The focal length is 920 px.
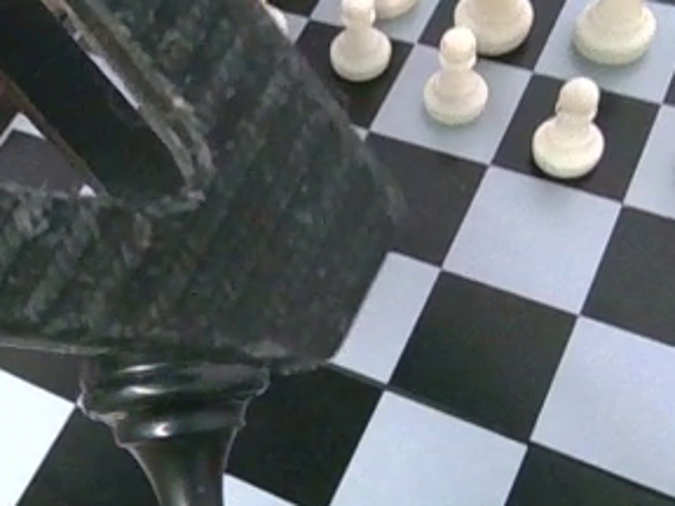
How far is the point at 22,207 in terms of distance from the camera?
5.8cm

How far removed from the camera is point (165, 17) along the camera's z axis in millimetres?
61

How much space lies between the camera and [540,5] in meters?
0.259

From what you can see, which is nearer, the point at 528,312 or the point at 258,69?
the point at 258,69

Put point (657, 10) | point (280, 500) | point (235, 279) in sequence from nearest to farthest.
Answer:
point (235, 279)
point (280, 500)
point (657, 10)

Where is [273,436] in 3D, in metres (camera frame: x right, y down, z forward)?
(-0.014, 0.040, 0.198)

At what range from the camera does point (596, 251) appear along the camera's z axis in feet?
0.717

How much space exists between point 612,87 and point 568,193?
0.112 ft

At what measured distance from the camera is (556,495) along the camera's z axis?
7.45 inches

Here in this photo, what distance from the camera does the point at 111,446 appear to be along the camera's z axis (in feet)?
0.653

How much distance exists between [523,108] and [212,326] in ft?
0.623

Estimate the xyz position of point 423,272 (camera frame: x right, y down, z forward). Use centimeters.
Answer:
(1.9, 0.5, 21.8)

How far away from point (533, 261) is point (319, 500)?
7.4cm

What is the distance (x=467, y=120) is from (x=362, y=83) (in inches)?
1.19

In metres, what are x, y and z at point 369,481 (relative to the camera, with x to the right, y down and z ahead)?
(0.006, 0.048, 0.192)

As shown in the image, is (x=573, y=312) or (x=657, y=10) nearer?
(x=573, y=312)

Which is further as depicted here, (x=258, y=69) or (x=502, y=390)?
(x=502, y=390)

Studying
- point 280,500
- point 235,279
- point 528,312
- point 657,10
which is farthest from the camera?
point 657,10

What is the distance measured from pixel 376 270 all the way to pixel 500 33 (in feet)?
0.626

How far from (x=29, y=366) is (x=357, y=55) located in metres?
0.117

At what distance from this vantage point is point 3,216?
0.058 m

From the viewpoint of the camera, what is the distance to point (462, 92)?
23.6 centimetres

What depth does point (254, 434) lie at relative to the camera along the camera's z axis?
0.652ft
